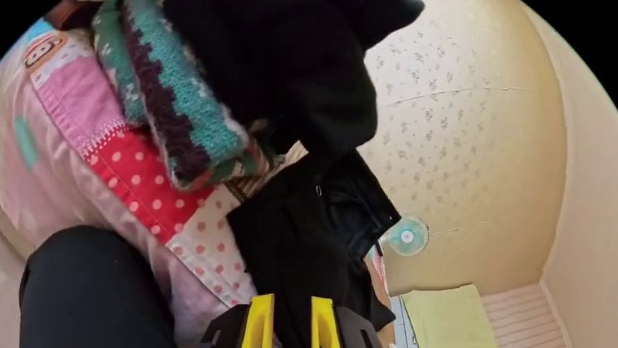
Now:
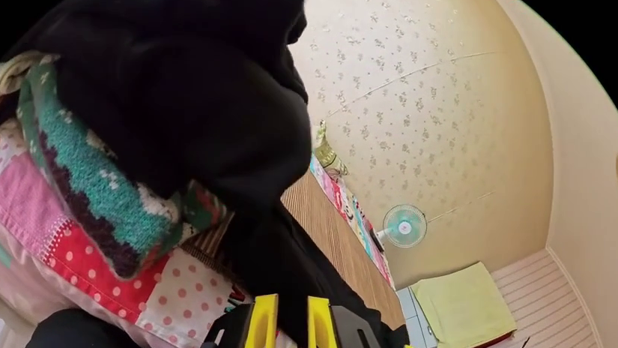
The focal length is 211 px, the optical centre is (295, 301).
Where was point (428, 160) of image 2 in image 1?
[441, 177]
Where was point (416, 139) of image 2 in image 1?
[433, 154]
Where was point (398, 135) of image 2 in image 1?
[418, 147]
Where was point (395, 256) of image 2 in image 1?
[393, 263]
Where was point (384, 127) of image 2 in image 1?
[406, 137]
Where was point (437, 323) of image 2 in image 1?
[422, 335]
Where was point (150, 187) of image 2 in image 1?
[231, 109]
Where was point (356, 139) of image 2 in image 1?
[377, 142]
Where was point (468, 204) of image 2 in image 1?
[471, 226]
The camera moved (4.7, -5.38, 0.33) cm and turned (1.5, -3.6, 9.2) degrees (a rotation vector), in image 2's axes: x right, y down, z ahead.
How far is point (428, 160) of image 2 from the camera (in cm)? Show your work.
In image 1: (441, 177)
Lens distortion: too large to triangulate
Depth by eye: about 140.1 cm
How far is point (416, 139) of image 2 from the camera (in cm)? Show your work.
In image 1: (433, 154)
Lens distortion: too large to triangulate
Depth by eye: about 127.1 cm
